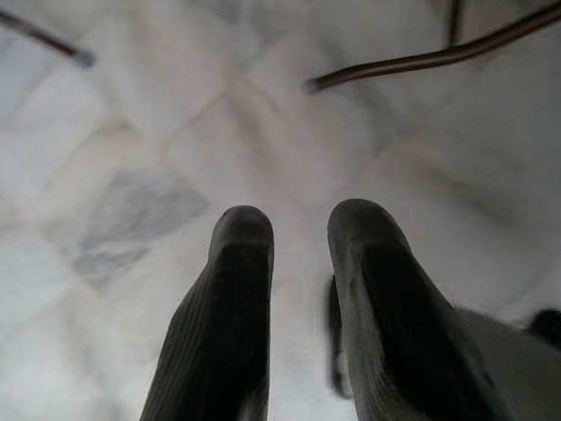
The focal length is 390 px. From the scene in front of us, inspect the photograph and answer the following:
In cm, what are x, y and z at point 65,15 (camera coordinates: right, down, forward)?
(-43.6, -39.6, 77.6)

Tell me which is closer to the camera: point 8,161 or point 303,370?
point 303,370

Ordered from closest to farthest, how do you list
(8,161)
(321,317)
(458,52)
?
1. (458,52)
2. (321,317)
3. (8,161)

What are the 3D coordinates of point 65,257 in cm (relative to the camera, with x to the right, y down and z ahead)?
(-37.1, 8.2, 66.5)

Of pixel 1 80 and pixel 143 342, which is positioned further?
pixel 1 80

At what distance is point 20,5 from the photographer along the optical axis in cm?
78.2

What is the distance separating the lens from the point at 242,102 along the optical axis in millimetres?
690

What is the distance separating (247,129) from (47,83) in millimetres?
426

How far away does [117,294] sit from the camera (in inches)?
25.51

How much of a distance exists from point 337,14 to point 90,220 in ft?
2.016

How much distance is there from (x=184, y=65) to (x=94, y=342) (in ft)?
1.701

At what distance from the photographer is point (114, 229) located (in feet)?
2.171

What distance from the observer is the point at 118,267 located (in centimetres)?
65.3

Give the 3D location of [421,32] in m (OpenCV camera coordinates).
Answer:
(0.286, -0.362, 0.786)

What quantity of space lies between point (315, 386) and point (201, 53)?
2.046ft

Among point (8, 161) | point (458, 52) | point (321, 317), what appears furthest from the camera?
point (8, 161)

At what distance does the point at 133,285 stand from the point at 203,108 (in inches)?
12.98

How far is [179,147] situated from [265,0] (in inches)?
13.81

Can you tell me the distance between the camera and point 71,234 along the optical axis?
670 mm

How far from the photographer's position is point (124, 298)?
0.646 metres

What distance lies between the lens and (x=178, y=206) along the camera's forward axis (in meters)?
0.655

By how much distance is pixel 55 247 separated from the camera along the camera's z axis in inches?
26.41

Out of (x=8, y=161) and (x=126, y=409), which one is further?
(x=8, y=161)
